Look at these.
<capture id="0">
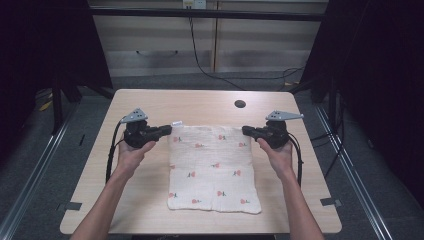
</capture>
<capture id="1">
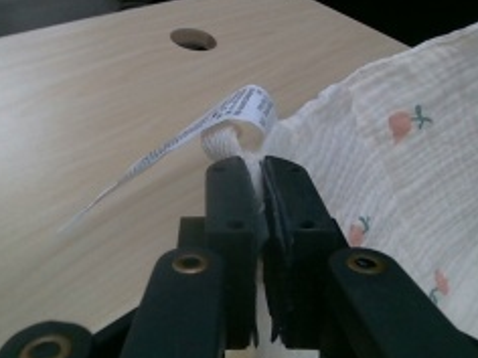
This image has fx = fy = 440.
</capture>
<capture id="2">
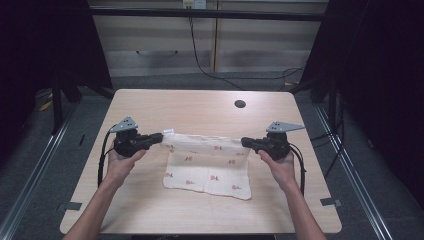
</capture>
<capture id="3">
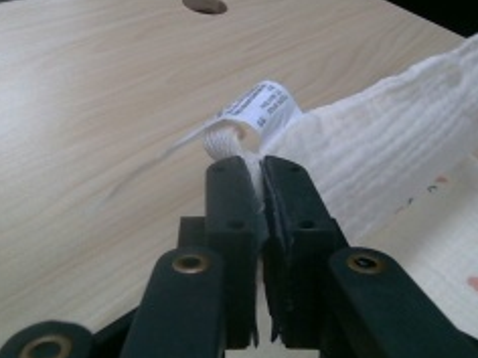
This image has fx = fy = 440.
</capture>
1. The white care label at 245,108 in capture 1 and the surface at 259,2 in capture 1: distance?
~0.500m
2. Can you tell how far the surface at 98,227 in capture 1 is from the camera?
Estimated at 0.256m.
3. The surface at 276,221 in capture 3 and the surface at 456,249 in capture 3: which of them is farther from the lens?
Probably the surface at 456,249 in capture 3.
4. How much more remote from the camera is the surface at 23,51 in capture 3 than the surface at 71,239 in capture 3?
The surface at 23,51 in capture 3 sits 0.108m further back.
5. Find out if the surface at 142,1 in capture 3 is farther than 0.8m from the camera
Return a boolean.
False
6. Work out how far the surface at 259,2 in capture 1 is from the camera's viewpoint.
0.568m or so.
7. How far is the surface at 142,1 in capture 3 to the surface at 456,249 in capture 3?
Best guess: 0.362m.
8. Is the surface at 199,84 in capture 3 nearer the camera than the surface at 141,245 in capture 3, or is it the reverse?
The surface at 141,245 in capture 3 is nearer.
